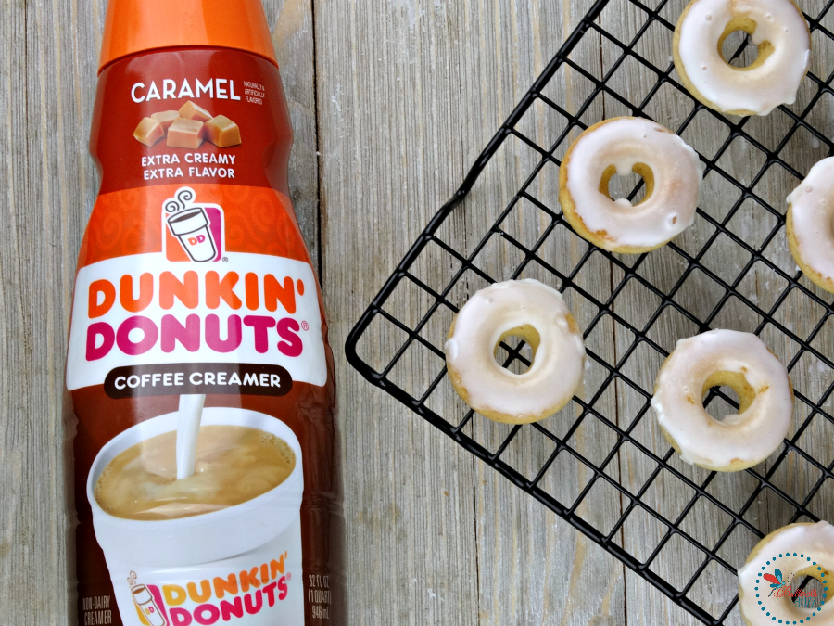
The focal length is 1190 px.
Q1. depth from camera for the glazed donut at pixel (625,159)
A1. Depth: 16.7 in.

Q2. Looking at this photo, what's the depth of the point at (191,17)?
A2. The depth is 15.3 in.

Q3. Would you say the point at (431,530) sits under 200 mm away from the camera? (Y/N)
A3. N

